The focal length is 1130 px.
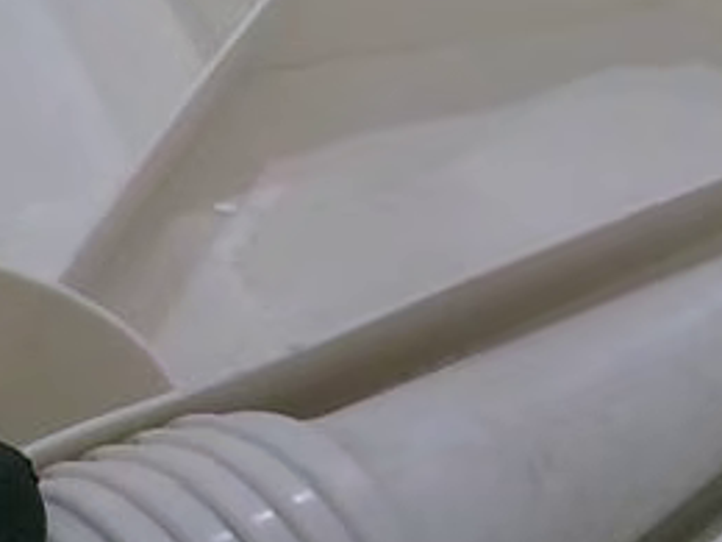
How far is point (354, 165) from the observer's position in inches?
7.73

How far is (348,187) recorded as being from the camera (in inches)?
7.57

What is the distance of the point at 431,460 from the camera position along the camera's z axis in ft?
0.376

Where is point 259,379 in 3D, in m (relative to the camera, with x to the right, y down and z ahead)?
(-0.011, 0.012, 0.121)

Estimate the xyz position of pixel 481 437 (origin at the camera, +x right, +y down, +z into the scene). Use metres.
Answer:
(0.013, 0.018, 0.121)

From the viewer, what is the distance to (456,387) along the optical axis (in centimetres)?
12.8

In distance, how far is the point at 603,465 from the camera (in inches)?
5.20

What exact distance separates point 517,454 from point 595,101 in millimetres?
144

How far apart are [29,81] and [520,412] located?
0.097 meters

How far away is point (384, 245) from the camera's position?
18.7 cm

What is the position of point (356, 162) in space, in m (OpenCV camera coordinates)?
(-0.001, -0.019, 0.196)

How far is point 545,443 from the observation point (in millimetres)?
127

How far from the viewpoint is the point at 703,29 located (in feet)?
0.991

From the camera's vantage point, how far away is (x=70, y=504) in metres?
0.093

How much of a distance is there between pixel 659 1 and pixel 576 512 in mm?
192
